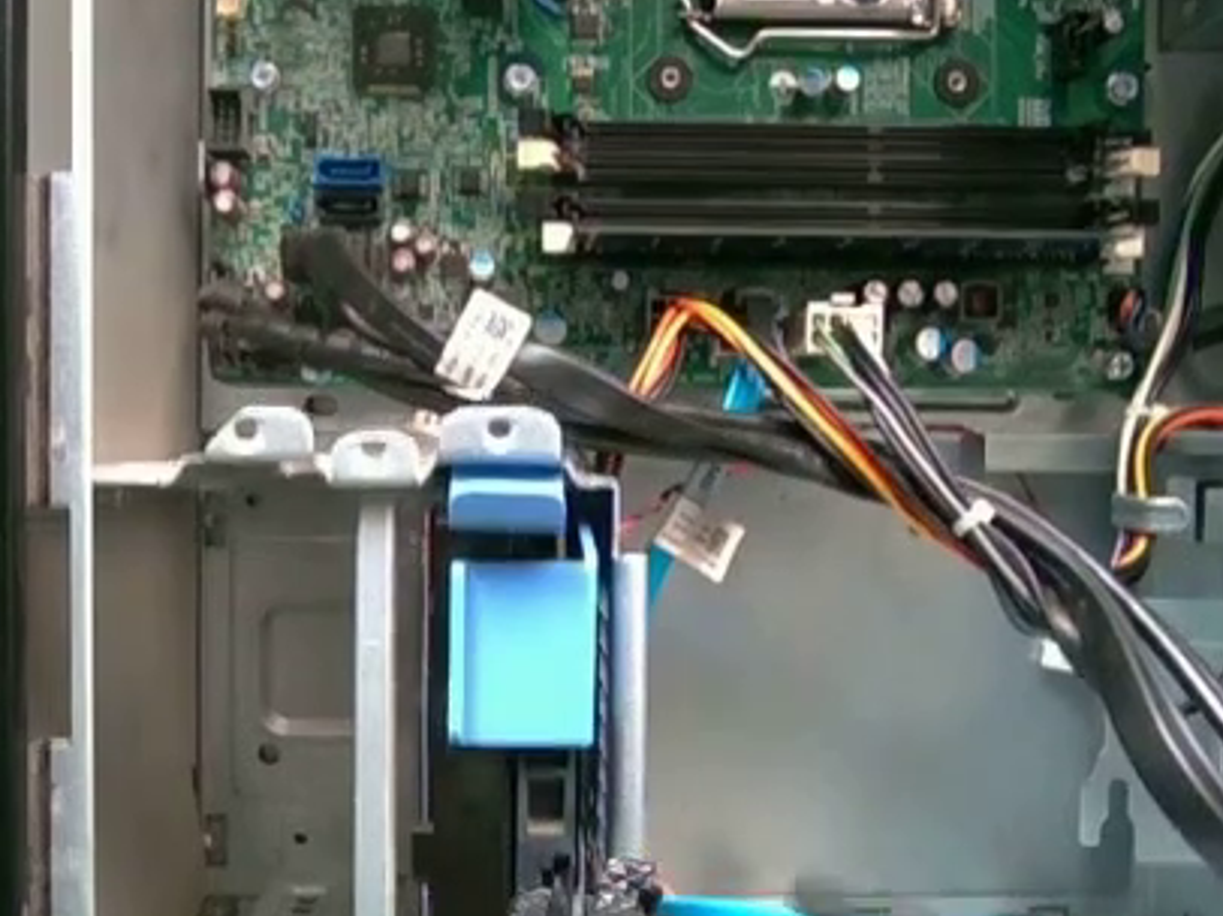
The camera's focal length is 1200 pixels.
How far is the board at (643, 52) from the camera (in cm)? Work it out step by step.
Real size ≈ 24.3 cm
Opposite edges: (212, 52), (1146, 52)
Size in pixels = 1146 − 212 = 934 px
Depth = focal length × real size ÷ size in pixels = 1200 × 24.3 ÷ 934 = 31.2 cm
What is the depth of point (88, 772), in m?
0.16
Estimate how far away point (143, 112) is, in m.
0.26
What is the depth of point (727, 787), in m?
0.33
